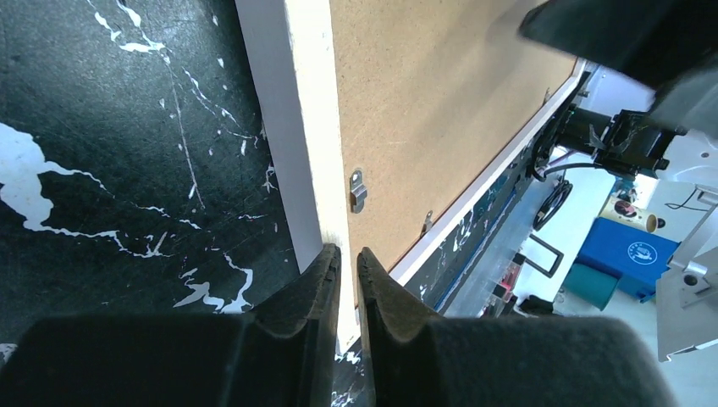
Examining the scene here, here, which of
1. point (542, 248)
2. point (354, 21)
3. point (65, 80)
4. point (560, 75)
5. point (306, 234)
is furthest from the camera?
point (542, 248)

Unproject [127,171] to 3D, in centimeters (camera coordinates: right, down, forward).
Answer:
(-5.8, -0.9, 9.4)

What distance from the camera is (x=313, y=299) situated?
89mm

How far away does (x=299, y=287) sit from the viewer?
9.6 centimetres

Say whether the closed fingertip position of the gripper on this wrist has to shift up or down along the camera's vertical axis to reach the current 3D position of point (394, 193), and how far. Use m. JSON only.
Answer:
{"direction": "up", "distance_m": 0.025}

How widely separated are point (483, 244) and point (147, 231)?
18.49 inches

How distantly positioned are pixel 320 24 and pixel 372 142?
0.07 meters

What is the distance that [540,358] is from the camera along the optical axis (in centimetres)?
3.1

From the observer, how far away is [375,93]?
0.476 ft

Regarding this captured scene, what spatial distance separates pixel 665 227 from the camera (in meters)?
2.37

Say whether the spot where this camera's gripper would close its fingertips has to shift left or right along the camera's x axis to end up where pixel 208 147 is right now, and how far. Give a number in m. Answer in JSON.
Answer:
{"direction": "left", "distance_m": 0.040}

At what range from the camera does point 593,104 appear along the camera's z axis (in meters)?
0.69

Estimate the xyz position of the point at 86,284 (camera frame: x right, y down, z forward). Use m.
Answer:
(-0.072, 0.021, 0.098)

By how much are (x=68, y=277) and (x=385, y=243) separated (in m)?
0.15

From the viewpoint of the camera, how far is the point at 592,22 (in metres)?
0.19

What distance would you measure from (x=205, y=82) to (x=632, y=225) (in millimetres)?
3055

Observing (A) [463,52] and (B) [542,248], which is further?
(B) [542,248]

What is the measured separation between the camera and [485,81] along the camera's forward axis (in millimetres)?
228

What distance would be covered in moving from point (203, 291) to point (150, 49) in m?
0.08

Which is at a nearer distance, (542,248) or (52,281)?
(52,281)

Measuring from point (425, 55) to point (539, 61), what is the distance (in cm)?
20.2

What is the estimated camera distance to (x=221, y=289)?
0.14 meters

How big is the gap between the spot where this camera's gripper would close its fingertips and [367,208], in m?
0.04

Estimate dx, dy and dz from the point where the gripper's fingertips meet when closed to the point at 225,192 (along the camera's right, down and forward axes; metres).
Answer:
(-0.040, -0.023, -0.028)

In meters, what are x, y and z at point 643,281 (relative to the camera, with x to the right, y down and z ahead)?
(1.805, 0.463, 2.238)

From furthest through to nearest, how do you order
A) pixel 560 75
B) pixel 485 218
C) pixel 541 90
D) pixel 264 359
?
pixel 485 218
pixel 560 75
pixel 541 90
pixel 264 359

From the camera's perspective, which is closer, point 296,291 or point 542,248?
point 296,291
